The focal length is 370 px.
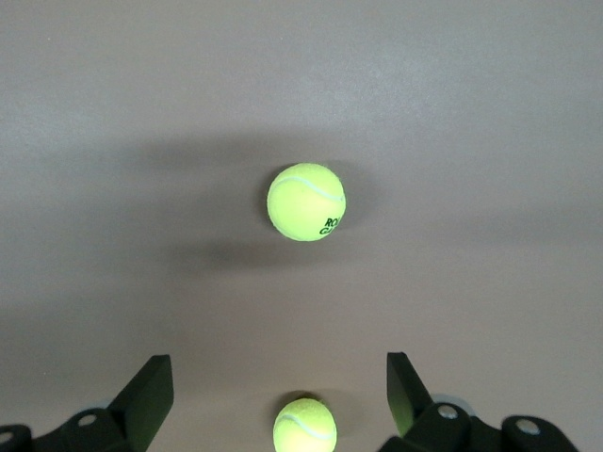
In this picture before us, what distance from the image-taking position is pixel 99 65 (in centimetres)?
32.1

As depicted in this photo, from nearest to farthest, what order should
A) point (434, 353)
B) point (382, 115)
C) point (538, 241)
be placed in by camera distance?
point (382, 115), point (538, 241), point (434, 353)

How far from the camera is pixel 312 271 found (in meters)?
0.373

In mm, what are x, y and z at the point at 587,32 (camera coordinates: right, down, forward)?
(248, -170, 317)

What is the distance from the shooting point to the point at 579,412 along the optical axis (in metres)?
0.422

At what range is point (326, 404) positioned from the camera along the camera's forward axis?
41.6 centimetres

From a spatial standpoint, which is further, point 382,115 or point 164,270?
point 164,270

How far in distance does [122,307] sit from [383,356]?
11.21 inches

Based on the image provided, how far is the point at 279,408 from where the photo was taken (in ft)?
1.370

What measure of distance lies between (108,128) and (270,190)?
0.165 meters

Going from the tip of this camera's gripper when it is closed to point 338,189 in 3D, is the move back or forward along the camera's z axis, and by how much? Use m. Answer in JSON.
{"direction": "forward", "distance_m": 0.142}

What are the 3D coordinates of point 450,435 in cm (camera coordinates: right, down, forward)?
(3.8, 5.4, 9.4)

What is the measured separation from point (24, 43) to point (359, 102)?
0.297 metres

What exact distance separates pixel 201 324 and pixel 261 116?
8.79 inches

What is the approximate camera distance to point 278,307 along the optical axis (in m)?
0.383

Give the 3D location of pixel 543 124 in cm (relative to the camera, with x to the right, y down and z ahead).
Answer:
(22.3, -9.6, 33.7)

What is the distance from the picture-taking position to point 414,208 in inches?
14.07

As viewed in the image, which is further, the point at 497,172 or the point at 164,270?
the point at 164,270

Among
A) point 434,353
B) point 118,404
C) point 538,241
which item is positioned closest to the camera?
point 118,404

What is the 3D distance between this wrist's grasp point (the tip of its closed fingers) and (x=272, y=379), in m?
0.268

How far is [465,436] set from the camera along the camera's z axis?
95 mm

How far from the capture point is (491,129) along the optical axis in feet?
1.108

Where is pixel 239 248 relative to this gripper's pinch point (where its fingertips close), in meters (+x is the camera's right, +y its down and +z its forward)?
(-0.053, -0.039, 0.202)

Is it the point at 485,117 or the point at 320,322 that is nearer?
the point at 485,117

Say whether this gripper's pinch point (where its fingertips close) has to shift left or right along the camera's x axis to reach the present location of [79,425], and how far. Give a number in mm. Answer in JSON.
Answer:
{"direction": "left", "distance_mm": 52}

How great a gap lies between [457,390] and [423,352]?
0.218ft

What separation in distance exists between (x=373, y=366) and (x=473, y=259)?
158mm
